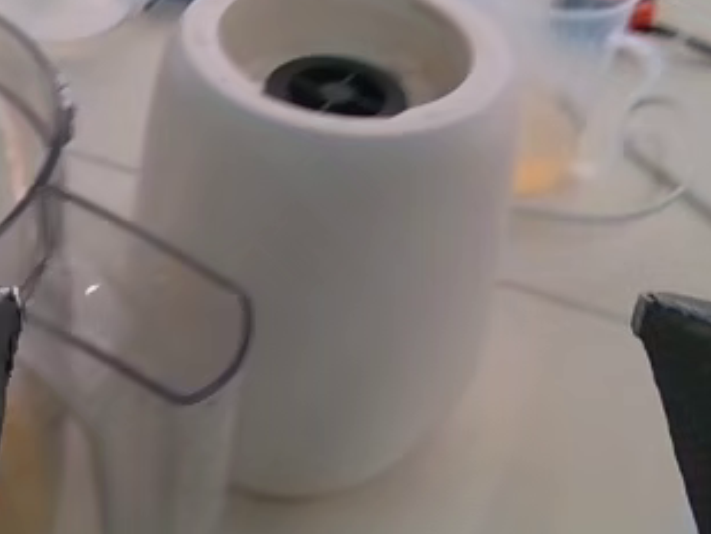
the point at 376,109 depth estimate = 0.289 meters
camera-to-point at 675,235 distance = 0.476 meters
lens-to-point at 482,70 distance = 0.273 meters
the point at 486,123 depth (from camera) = 0.259 meters
